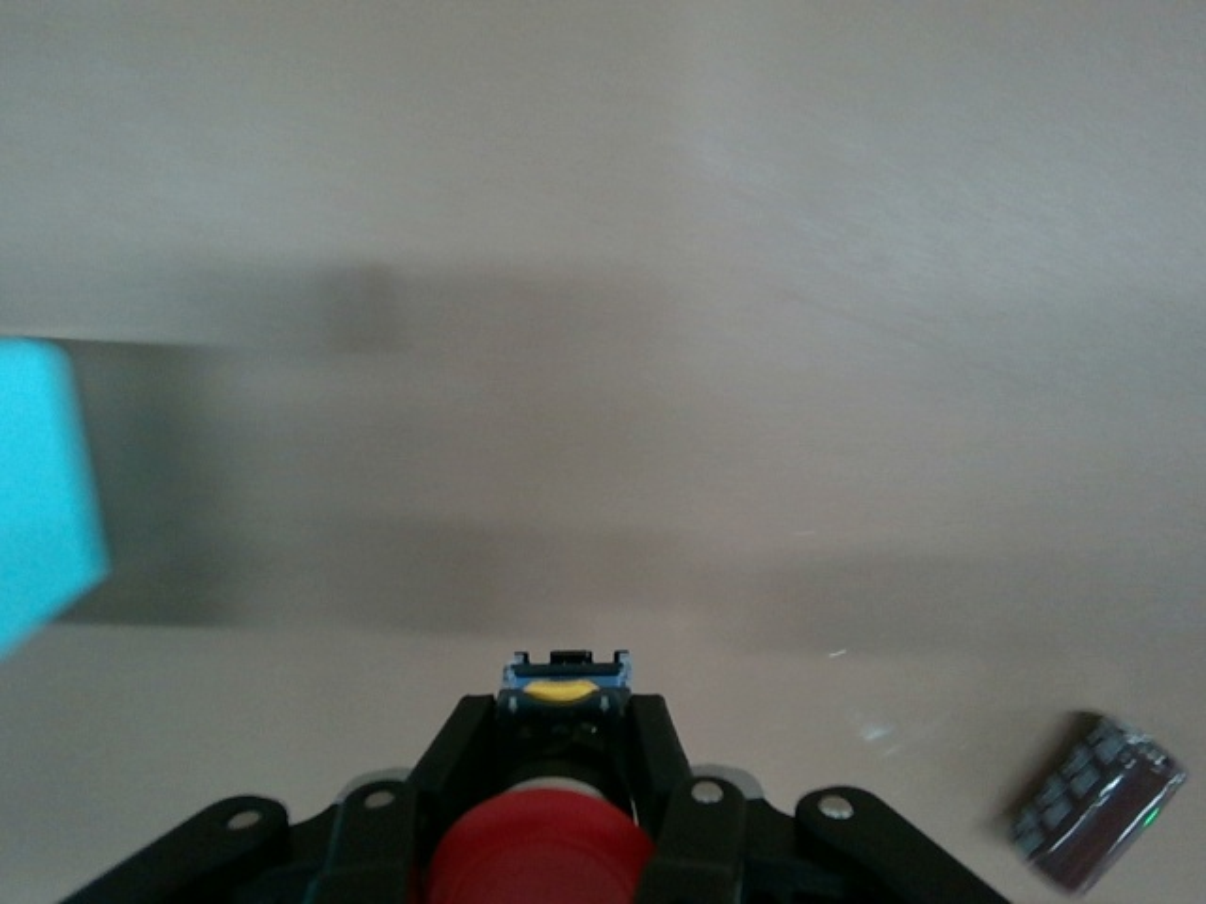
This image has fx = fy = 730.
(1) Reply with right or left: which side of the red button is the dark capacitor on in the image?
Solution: right
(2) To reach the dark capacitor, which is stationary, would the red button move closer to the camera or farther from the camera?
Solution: farther
